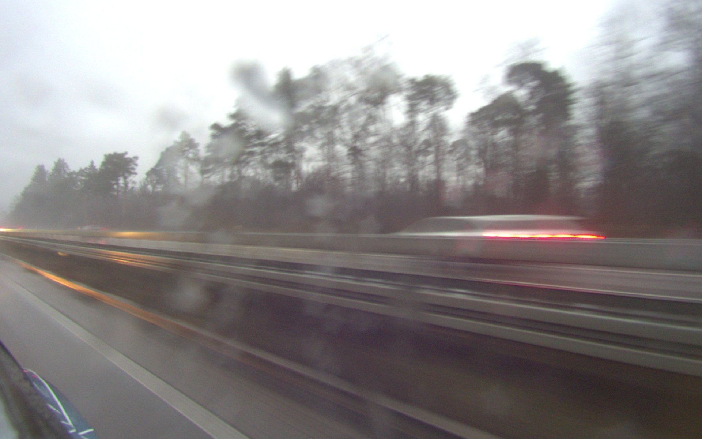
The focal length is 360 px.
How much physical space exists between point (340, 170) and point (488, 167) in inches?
891

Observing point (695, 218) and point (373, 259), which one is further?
point (373, 259)

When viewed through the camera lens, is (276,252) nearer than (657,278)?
No

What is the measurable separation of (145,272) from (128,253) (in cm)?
96

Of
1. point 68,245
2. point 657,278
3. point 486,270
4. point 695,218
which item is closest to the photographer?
point 695,218

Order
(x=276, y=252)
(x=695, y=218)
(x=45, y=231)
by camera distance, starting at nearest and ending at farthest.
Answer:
(x=695, y=218) < (x=276, y=252) < (x=45, y=231)

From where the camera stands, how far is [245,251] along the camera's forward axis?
6027 millimetres

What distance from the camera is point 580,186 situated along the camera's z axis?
8947mm

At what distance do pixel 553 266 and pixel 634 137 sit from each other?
7130mm

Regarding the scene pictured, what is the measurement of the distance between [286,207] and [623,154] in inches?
1788

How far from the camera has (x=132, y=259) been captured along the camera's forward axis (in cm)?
883

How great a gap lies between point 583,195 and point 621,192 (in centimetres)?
76

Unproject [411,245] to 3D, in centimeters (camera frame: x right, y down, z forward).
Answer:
(70, 28, 384)

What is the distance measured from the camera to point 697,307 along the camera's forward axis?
282cm

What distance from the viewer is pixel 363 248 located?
426 cm

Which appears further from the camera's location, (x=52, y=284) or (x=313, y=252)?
(x=52, y=284)

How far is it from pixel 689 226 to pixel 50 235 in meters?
21.9

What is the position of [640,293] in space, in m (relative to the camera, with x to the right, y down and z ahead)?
(2.45, 0.60, 3.02)

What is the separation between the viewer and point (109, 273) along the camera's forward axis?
32.9ft

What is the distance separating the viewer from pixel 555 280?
126 inches

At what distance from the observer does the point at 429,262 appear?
369 centimetres

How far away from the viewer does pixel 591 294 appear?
327 centimetres

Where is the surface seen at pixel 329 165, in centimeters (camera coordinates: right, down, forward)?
(-232, -731, 5249)
